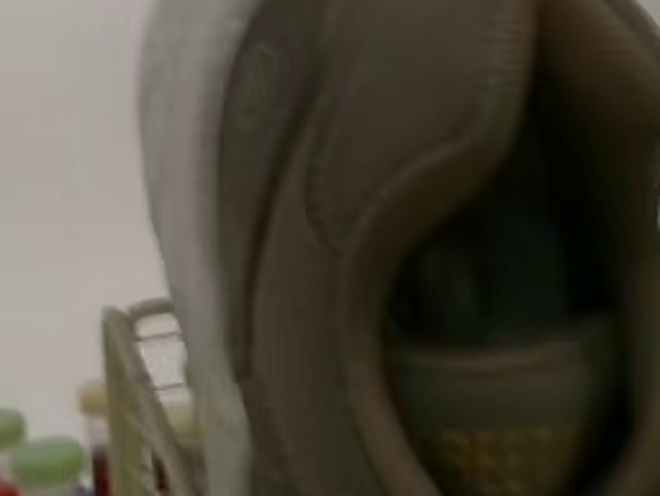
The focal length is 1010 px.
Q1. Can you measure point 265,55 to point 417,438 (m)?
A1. 0.068 m.

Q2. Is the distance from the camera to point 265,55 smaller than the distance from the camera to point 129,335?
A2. Yes.

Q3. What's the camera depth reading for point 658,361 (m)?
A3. 0.171 m.

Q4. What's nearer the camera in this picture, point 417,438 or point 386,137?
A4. Point 386,137.

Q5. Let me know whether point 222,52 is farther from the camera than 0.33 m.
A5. No.

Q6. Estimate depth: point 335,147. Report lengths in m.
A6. 0.155 m.

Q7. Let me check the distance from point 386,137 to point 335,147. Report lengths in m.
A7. 0.012 m.

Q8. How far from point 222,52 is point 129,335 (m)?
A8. 0.088 m.

